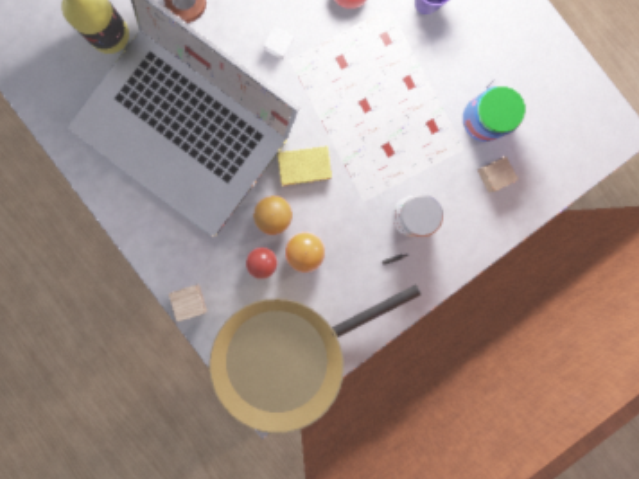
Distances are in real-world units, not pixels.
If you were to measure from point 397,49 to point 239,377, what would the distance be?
67.2cm

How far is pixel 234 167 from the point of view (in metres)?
1.434

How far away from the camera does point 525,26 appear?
146.8 cm

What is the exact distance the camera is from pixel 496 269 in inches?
84.93

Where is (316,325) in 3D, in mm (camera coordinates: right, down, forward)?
(-6, 156, 1442)

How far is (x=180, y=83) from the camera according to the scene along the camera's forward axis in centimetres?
142.7

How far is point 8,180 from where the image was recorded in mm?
2309

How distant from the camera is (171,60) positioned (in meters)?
1.426

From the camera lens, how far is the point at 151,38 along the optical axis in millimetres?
1418

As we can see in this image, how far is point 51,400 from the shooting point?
7.629 feet

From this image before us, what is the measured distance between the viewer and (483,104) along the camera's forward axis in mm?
1347

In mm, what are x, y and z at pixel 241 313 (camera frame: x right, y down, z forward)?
(-141, 132, 1414)

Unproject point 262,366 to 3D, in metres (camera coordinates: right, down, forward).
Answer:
(-0.104, 0.233, 1.450)
